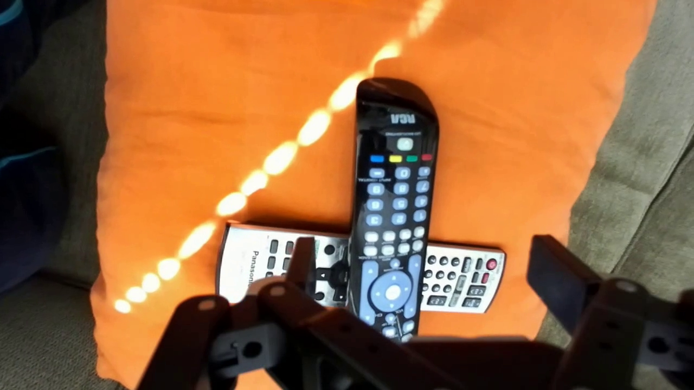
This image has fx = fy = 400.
Of the two, the spot at pixel 166,68 and the spot at pixel 509,184, the farther is the spot at pixel 509,184.
Depth-wise, of the spot at pixel 352,343 and the spot at pixel 447,136, the nearer is the spot at pixel 352,343.
The spot at pixel 264,17 sits 21 centimeters from the camera.
The distance of the spot at pixel 509,184 from the spot at pixel 422,278 is about 9 centimeters.
